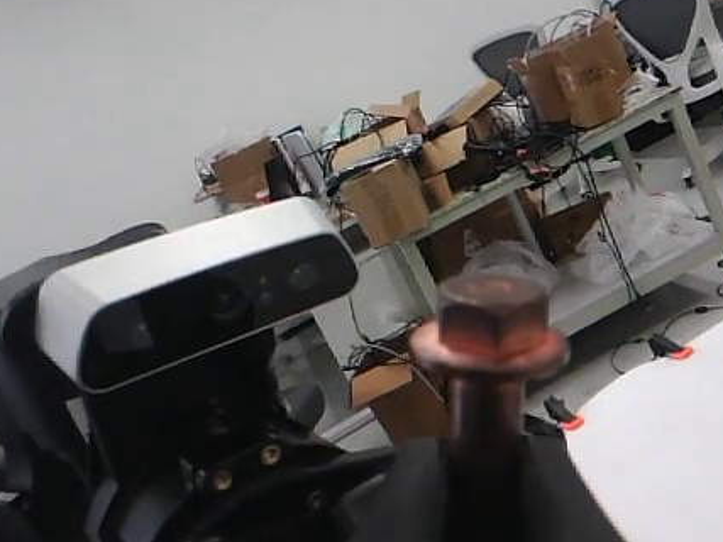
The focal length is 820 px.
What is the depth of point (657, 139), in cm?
392.4
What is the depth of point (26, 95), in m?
3.327
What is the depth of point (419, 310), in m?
2.752
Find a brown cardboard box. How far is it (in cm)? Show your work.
Position in the image: (386, 202)
Endpoints: (372, 170), (405, 235)
Size in the image = sqrt((405 - 372)^2 + (235 - 170)^2) = 73 px
Real size: about 19.6 cm
Depth = focal length * real size / size in the image = 820 * 19.6 / 73 = 220.2 cm
